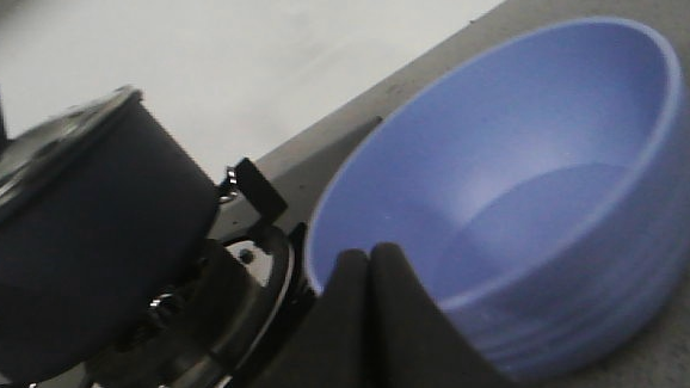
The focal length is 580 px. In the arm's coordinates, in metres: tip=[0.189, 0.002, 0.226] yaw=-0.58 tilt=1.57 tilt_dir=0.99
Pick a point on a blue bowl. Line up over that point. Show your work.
Blue bowl: at (546, 192)
Going straight down, the gripper lands: below the image
Offset right in the image ≈ 0.036 m
Offset up in the image ≈ 0.143 m
Image right, in the arm's axes = (cos(yaw), sin(yaw)) = (cos(-0.58), sin(-0.58)) = (0.836, -0.548)
Image up, in the arm's axes = (-sin(yaw), cos(yaw)) = (0.548, 0.836)
Move = offset right × image right + offset up × image up = 0.036 × (0.836, -0.548) + 0.143 × (0.548, 0.836) = (0.108, 0.100) m
New position = tip + move = (0.189, 0.002) + (0.108, 0.100) = (0.297, 0.102) m
Distance to move = √(0.108² + 0.100²) = 0.147 m
Lined up already (within 0.02 m)? 0.147 ≥ 0.02, so no
